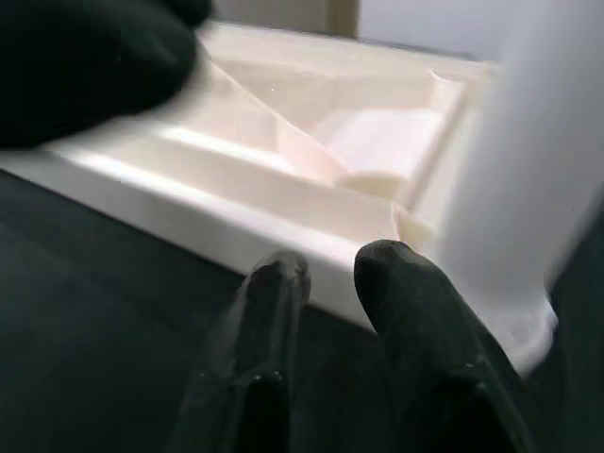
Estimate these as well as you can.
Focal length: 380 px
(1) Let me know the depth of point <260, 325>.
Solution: 64 mm
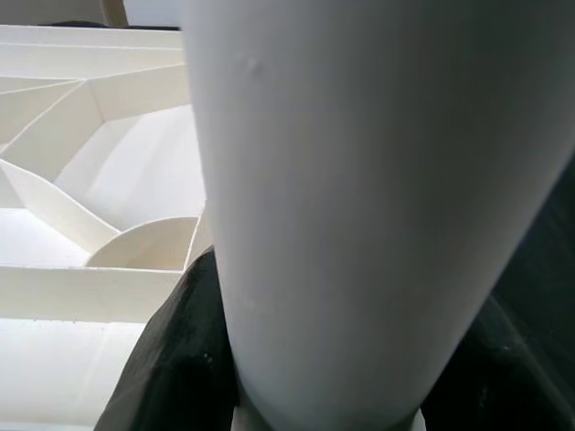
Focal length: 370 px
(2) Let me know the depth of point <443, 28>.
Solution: 38 mm
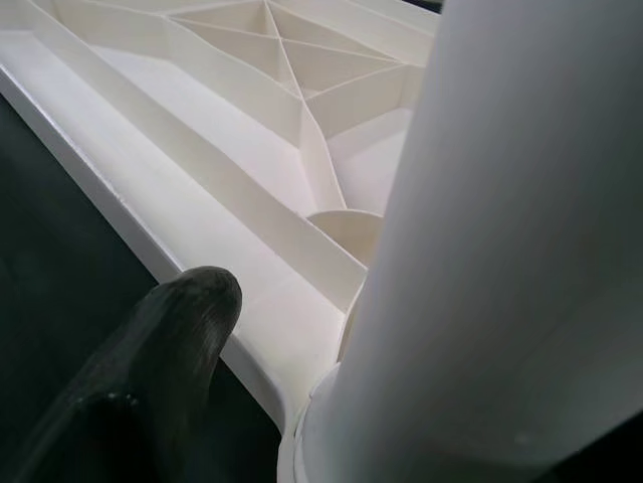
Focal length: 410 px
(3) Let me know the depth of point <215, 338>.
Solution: 78 mm
